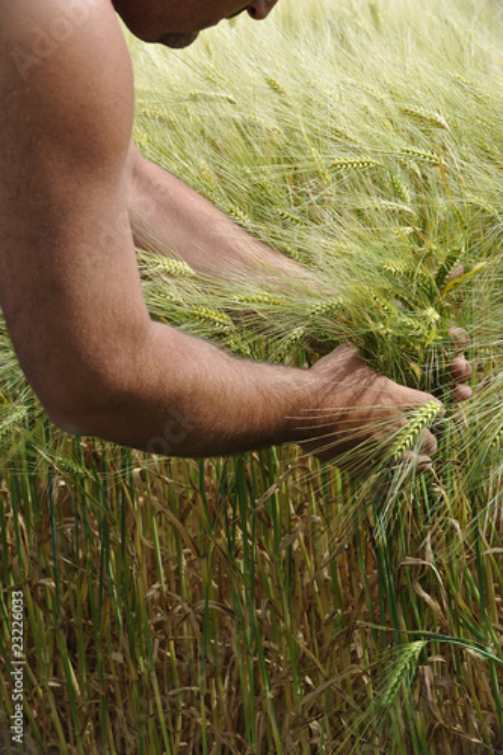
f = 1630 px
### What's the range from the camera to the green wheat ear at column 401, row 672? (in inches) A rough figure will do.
About 63 in.

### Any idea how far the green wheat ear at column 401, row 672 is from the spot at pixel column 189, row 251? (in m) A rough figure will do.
About 0.55 m.

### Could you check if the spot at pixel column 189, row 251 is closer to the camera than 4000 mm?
Yep.

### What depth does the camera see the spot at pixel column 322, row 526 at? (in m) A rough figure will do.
About 1.83 m.

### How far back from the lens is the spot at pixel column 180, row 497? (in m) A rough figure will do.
About 1.94 m.

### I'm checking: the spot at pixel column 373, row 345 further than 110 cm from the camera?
Yep.

